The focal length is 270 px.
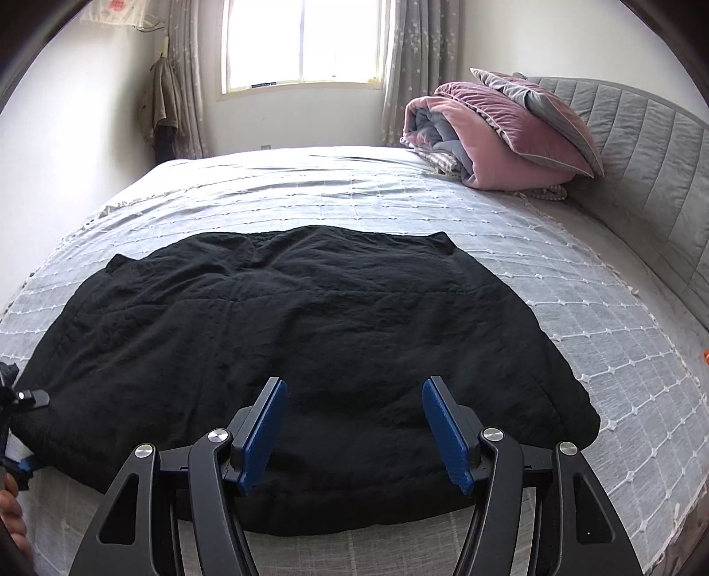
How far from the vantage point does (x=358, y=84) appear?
1637 millimetres

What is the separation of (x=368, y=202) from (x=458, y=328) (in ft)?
1.386

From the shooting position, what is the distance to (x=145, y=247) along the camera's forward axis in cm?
43.6

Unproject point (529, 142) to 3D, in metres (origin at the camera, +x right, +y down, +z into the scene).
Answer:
(0.511, -0.490, 0.569)

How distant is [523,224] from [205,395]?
694 millimetres

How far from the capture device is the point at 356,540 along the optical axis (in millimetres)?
133

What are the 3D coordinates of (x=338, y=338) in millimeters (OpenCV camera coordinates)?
(-13, 23, 219)

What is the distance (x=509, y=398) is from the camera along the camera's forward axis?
0.171 metres

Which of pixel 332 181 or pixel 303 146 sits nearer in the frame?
pixel 332 181

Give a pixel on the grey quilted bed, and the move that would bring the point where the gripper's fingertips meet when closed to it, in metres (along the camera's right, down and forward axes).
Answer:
[576,319], offset (0.319, -0.022, 0.173)

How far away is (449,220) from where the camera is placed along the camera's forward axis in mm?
520

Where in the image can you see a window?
(301, 40)

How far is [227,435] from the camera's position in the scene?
0.071 metres

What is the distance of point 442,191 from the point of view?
26.82 inches

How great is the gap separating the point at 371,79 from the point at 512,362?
7.891ft

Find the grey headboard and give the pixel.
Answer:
(642, 168)

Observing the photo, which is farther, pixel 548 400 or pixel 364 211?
pixel 364 211

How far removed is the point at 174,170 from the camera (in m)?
0.928

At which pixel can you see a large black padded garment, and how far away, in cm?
[301, 336], 21.8 cm

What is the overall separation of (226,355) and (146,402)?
3.22 inches

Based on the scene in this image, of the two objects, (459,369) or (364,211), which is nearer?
(459,369)
